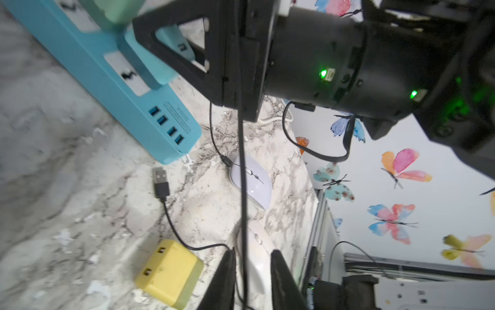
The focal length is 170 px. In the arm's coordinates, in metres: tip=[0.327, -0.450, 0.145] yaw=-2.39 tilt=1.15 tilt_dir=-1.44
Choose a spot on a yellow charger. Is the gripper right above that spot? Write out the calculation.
Yellow charger: at (169, 270)
Spot straight below the gripper: (147, 246)
Gap right in the image ≈ 0.012 m
Gap up in the image ≈ -0.018 m
Image right, in the arm's axes = (cos(yaw), sin(yaw)) = (cos(-2.39), sin(-2.39)) = (-0.731, -0.683)
Image up, in the arm's axes = (-sin(yaw), cos(yaw)) = (0.683, -0.731)
Move = gap right · image right + gap up · image up = 0.012 · (-0.731, -0.683) + (-0.018) · (0.683, -0.731) = (-0.021, 0.005) m
Goal = tip + move = (0.327, -0.450) + (-0.021, 0.005) = (0.306, -0.445) m
Length of the move = √((-0.021)² + 0.005²) = 0.022 m
Lined up (within 0.02 m)? 0.022 ≥ 0.02, so no
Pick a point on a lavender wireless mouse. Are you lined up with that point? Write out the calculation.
Lavender wireless mouse: at (252, 182)
Spot straight below the gripper: (147, 246)
Gap right in the image ≈ 0.131 m
Gap up in the image ≈ 0.077 m
Image right, in the arm's axes = (cos(yaw), sin(yaw)) = (cos(-2.39), sin(-2.39)) = (-0.731, -0.683)
Image up, in the arm's axes = (-sin(yaw), cos(yaw)) = (0.683, -0.731)
Move = gap right · image right + gap up · image up = 0.131 · (-0.731, -0.683) + 0.077 · (0.683, -0.731) = (-0.043, -0.146) m
Goal = tip + move = (0.327, -0.450) + (-0.043, -0.146) = (0.284, -0.596) m
Length of the move = √((-0.043)² + (-0.146)²) = 0.152 m
Lined up (within 0.02 m)? 0.152 ≥ 0.02, so no
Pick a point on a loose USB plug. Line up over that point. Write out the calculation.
Loose USB plug: at (160, 180)
Spot straight below the gripper: (147, 246)
Gap right in the image ≈ 0.001 m
Gap up in the image ≈ 0.059 m
Image right, in the arm's axes = (cos(yaw), sin(yaw)) = (cos(-2.39), sin(-2.39)) = (-0.731, -0.683)
Image up, in the arm's axes = (-sin(yaw), cos(yaw)) = (0.683, -0.731)
Move = gap right · image right + gap up · image up = 0.001 · (-0.731, -0.683) + 0.059 · (0.683, -0.731) = (0.040, -0.044) m
Goal = tip + move = (0.327, -0.450) + (0.040, -0.044) = (0.367, -0.494) m
Length of the move = √(0.040² + (-0.044)²) = 0.059 m
Lined up already (within 0.02 m)? 0.059 ≥ 0.02, so no
